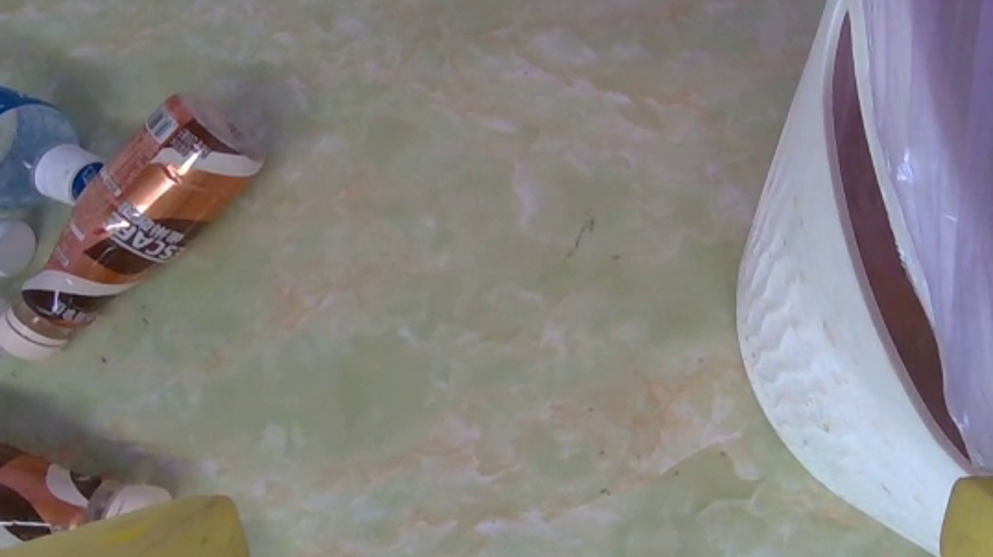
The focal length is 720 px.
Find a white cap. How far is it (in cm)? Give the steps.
Location: (10, 240)
Endpoints: (10, 220), (10, 275)
Size in pixels = 275 − 220 = 55 px
Physical size ≈ 3.2 cm
Distance = focal length × physical size ÷ size in pixels = 720 × 3.2 ÷ 55 = 41.9 cm
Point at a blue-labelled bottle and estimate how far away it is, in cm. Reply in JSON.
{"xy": [34, 161], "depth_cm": 38.7}
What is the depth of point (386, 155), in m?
0.418
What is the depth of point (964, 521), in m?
0.089
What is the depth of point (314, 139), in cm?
42.4
